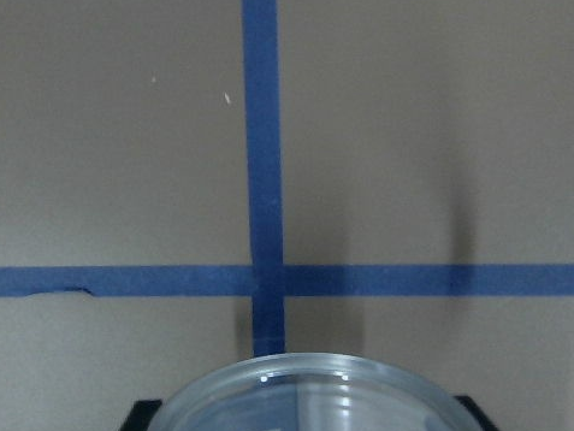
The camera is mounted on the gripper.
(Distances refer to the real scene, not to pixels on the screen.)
How far apart, point to point, are the spot at pixel <287, 326> and the spot at pixel <564, 261>? Roughly 0.088 m.
How far back from the lens is the spot at pixel <477, 16>? 0.166 m, roughly.
dist the spot at pixel <37, 96> to the spot at pixel <114, 418>? Best guess: 0.108 m.
How far is the spot at pixel <287, 326> from me, looking through this camera? It's 0.180 m away.
distance camera the spot at pixel <216, 412> About 0.146 m from the camera.
